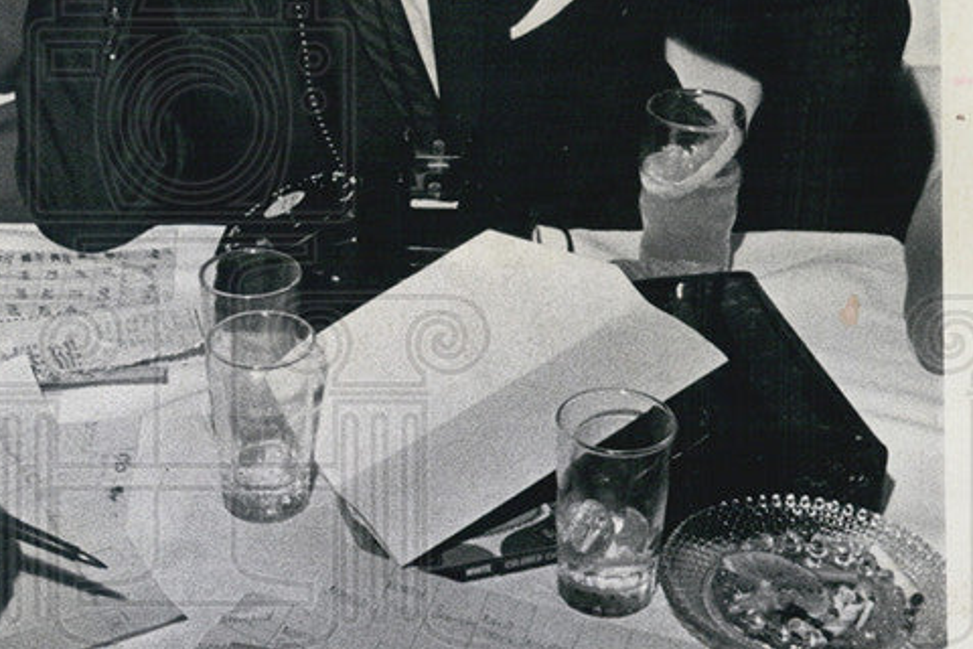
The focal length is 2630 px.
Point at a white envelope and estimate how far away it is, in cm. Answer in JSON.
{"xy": [481, 380], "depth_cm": 139.3}
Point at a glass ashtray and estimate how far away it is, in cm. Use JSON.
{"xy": [809, 591], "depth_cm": 129.5}
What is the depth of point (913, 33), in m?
1.489
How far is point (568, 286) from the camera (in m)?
1.422
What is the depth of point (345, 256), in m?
1.474
